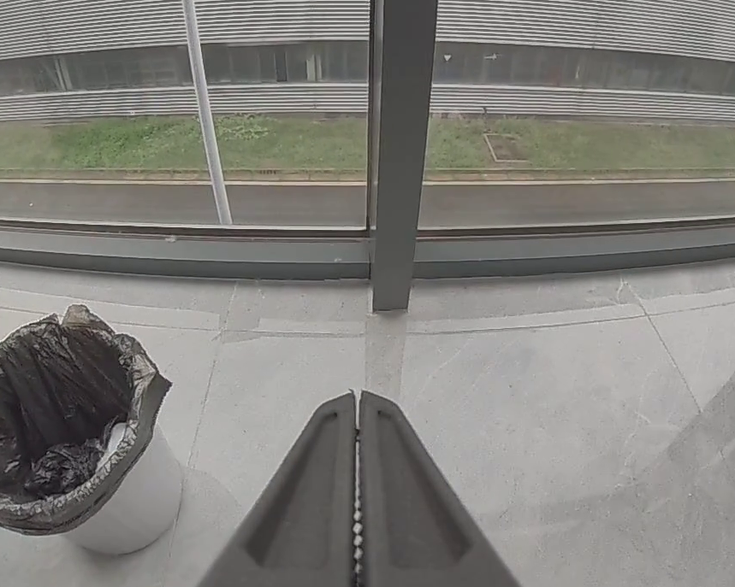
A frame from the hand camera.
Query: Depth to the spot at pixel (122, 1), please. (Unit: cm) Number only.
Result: 55.0
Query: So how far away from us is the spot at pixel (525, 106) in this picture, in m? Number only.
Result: 0.710
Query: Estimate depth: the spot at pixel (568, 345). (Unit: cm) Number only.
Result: 77.4
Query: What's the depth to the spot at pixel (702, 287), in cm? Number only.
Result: 85.1
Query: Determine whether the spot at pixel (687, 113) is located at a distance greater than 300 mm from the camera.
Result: Yes.
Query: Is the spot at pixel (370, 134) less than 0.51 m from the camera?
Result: No.
